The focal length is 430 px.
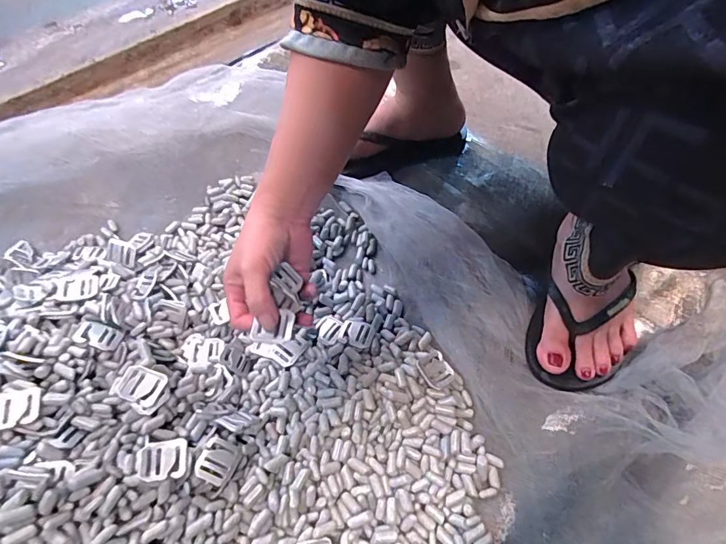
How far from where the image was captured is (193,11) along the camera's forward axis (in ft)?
3.396

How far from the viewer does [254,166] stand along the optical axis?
1.996 ft

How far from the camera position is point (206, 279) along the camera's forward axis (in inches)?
19.88

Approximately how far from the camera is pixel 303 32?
1.084 feet

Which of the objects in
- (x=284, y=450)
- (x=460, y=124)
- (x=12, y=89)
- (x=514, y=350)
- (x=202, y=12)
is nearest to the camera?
(x=284, y=450)

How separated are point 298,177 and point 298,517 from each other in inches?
11.42

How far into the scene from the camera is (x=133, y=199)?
58.4cm

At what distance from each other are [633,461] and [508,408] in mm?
128

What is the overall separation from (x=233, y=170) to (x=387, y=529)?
1.560 feet

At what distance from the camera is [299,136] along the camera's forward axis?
0.360m

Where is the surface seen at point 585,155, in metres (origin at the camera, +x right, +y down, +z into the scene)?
(0.112, -0.058, 0.207)

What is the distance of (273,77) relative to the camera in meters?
0.646

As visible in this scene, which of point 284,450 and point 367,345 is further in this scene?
point 367,345

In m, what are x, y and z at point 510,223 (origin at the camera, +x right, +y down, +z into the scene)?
(0.188, -0.062, 0.532)

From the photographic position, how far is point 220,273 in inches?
20.29

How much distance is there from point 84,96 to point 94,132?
0.462m

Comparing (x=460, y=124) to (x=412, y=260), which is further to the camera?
(x=460, y=124)

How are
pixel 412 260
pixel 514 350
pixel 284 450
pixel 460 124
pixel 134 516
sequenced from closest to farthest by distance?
pixel 134 516
pixel 284 450
pixel 514 350
pixel 412 260
pixel 460 124

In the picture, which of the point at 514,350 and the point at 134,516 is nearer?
the point at 134,516

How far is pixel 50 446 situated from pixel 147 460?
70mm

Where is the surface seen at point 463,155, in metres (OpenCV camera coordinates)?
(0.145, -0.167, 0.604)

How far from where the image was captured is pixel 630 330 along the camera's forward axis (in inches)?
16.35

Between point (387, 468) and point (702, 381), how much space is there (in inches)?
11.95
